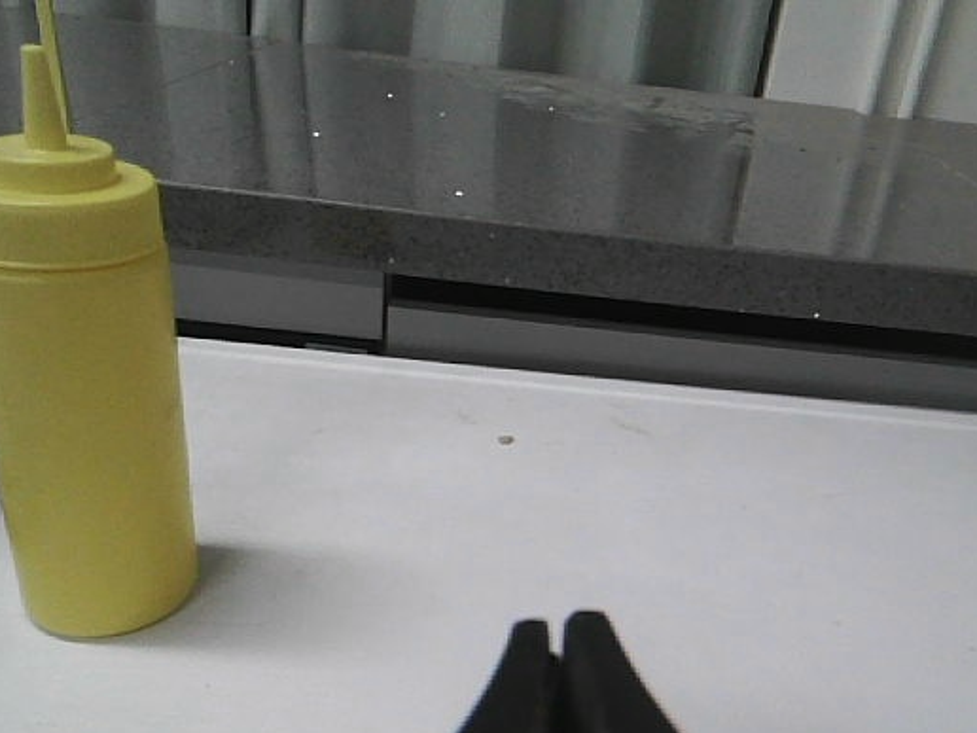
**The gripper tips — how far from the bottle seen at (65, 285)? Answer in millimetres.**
231

